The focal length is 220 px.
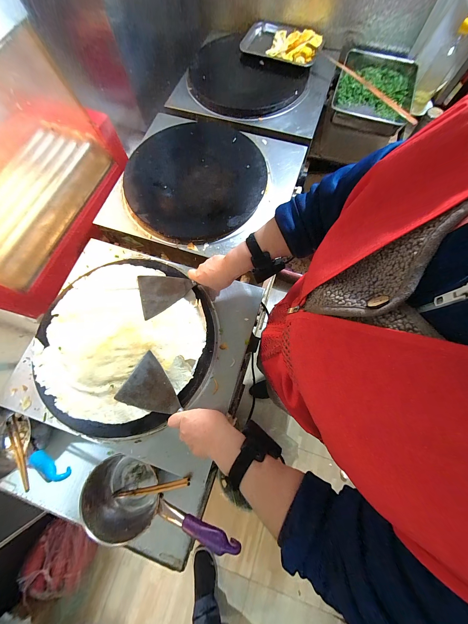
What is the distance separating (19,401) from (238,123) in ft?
3.054

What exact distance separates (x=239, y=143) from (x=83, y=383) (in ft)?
2.444

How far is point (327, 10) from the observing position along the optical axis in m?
0.710

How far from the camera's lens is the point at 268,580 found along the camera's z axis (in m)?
1.020

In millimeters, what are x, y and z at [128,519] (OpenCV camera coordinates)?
(-238, 469, 508)

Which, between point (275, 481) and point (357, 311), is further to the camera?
point (275, 481)

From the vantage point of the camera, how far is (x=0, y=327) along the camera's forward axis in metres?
0.672

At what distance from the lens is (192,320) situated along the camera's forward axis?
19.93 inches

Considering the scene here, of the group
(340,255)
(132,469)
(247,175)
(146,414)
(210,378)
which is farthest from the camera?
(247,175)

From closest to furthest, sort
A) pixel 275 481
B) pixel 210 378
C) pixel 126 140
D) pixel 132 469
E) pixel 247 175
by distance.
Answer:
pixel 275 481 < pixel 210 378 < pixel 132 469 < pixel 247 175 < pixel 126 140

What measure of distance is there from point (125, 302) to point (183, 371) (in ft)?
0.684

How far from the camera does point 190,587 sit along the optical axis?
106.4 cm

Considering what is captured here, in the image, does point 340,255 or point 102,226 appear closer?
point 340,255

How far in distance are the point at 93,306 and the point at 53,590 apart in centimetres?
132.8

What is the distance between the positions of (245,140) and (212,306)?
1.688 ft

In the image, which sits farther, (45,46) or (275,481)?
(45,46)

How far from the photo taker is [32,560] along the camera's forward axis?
930 millimetres

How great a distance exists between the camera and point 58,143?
64.5cm

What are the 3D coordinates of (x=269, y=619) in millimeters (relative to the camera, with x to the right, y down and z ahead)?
(151, 1321, 968)

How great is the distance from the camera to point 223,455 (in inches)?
13.52

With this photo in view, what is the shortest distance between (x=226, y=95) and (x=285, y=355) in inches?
33.37

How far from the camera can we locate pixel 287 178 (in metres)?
0.647

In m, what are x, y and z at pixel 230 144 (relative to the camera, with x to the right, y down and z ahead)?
(-0.009, -0.493, 0.660)
